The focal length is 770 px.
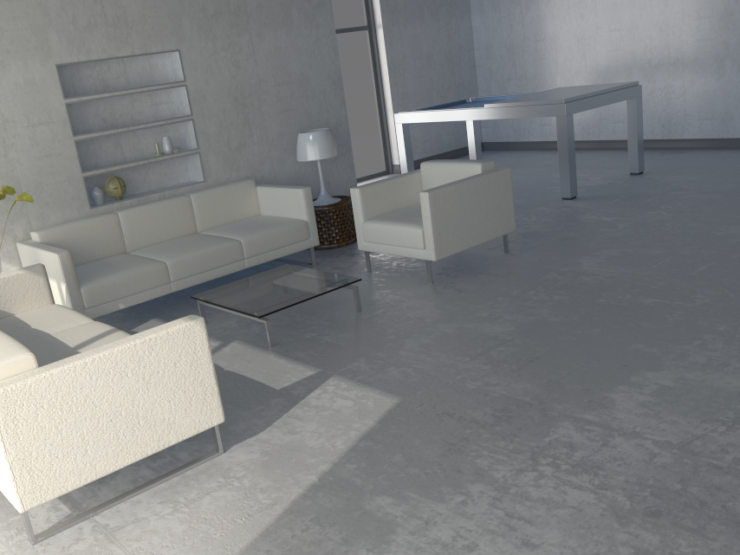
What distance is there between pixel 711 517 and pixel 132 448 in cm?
191

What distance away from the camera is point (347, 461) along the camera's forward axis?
2862 mm

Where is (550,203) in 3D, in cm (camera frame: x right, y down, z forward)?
(155, -63, 667)

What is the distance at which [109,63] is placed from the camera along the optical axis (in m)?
5.54

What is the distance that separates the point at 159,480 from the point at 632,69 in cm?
739

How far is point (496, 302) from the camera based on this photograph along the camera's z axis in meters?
4.38

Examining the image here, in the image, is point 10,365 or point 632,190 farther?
point 632,190

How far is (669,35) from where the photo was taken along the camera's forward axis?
8.12 metres

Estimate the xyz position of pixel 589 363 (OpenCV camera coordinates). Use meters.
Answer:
(0.97, 0.38, 3.43)

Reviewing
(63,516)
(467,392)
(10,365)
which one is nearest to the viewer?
(10,365)

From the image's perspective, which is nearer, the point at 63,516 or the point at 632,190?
the point at 63,516

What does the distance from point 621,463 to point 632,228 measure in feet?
10.6

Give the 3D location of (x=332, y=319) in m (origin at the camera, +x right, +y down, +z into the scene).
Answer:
(-0.22, 0.24, 4.48)

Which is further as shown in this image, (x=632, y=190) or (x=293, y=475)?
(x=632, y=190)

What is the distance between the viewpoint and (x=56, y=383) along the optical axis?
2.52m

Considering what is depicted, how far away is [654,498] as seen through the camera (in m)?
2.40

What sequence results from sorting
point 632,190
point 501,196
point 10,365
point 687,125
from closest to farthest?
point 10,365 < point 501,196 < point 632,190 < point 687,125

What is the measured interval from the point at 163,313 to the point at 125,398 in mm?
2424

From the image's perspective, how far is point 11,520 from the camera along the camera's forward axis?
9.05 feet

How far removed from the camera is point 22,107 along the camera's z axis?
4980mm

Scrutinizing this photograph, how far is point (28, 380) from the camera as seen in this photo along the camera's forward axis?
2.46 meters

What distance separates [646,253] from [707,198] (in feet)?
5.03

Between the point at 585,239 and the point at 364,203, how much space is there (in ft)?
5.15
